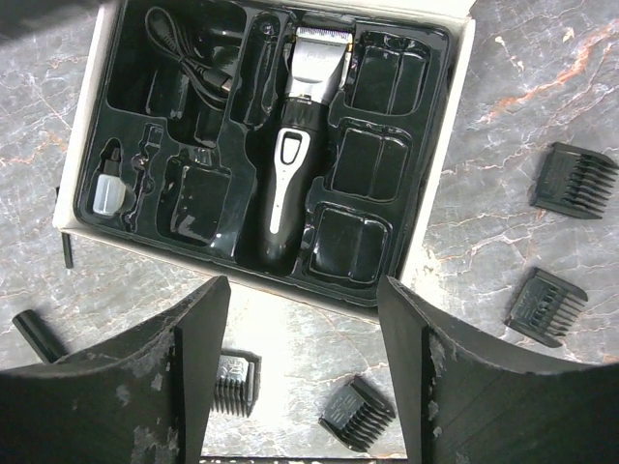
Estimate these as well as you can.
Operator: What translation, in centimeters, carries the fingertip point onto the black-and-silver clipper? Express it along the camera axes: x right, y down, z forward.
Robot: (1.3, -15.3, 12.7)
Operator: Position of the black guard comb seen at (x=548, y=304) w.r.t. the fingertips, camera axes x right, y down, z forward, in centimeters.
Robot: (17.9, 3.2, 12.5)
